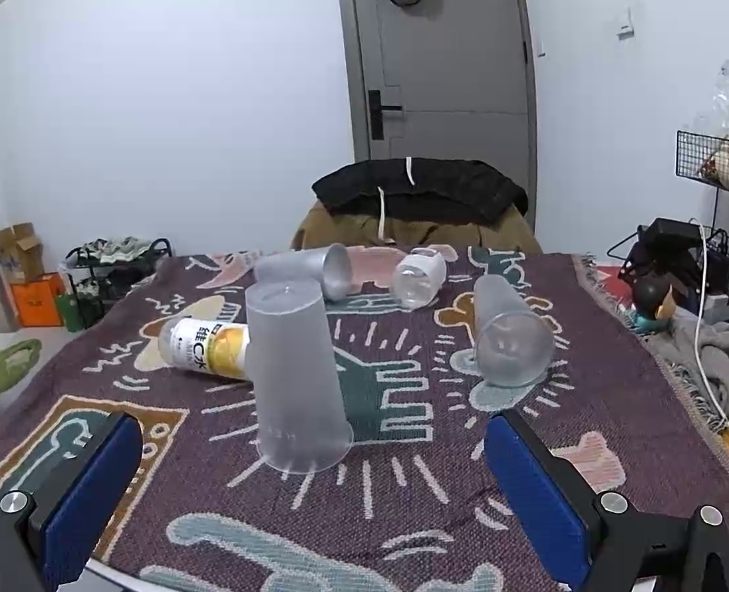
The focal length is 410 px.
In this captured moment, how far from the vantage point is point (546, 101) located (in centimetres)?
157.2

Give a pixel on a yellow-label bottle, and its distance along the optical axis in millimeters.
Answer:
(209, 348), 416 millimeters

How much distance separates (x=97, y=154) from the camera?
1.835m

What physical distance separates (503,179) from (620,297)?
38.1 cm

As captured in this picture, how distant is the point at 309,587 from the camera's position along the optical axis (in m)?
0.219

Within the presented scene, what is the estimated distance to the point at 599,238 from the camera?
1.282 m

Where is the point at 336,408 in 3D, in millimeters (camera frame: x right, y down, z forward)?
(-22, 91, 322)

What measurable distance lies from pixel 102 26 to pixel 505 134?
7.193 feet

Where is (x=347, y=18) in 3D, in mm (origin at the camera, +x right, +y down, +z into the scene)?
(-37, -1264, 1564)

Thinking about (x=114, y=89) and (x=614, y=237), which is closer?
(x=614, y=237)

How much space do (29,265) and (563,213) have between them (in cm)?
304.0

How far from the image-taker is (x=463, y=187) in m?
0.860

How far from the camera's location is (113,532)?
0.788ft

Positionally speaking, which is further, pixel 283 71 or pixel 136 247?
pixel 136 247

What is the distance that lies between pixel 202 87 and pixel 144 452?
1.904 m

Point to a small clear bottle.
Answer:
(419, 275)

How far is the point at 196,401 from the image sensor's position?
15.89 inches

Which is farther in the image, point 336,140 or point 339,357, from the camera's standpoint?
point 336,140

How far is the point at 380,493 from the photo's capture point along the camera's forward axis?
0.299 meters
